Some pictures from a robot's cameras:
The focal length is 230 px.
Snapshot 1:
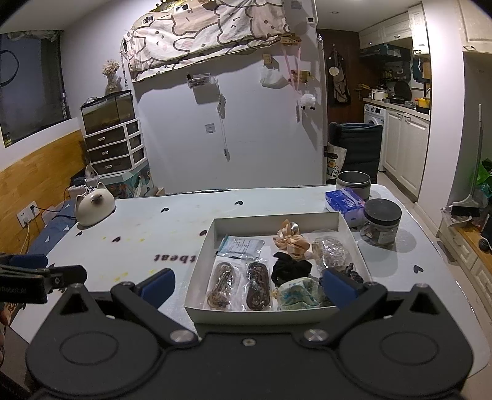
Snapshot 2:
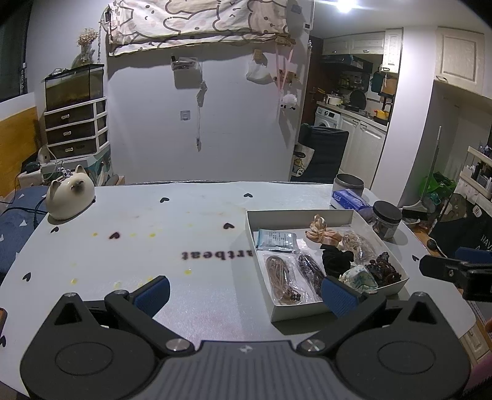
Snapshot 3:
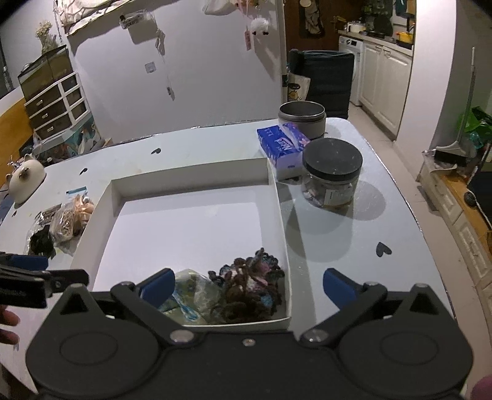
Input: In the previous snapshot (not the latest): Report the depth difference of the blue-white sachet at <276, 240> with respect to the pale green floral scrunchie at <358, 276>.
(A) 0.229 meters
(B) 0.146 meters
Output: (B)
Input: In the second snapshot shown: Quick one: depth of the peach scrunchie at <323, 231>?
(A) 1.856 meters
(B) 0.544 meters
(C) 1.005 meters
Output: (B)
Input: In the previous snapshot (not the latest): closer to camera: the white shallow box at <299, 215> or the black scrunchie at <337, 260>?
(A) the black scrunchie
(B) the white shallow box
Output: (A)
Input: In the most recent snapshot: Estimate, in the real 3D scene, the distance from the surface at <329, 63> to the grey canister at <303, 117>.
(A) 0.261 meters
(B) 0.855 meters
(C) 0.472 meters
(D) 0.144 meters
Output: (B)
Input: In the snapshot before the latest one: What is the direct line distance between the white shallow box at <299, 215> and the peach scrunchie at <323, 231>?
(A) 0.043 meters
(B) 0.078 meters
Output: (B)
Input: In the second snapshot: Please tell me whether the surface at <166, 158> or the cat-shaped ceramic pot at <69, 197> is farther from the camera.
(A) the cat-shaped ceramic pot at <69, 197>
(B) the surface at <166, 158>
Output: (B)
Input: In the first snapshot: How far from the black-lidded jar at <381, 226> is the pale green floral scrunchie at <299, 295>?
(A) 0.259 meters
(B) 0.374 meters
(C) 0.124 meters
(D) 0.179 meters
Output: (A)
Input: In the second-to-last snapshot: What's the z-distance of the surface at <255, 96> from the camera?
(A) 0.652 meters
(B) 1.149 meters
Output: (B)
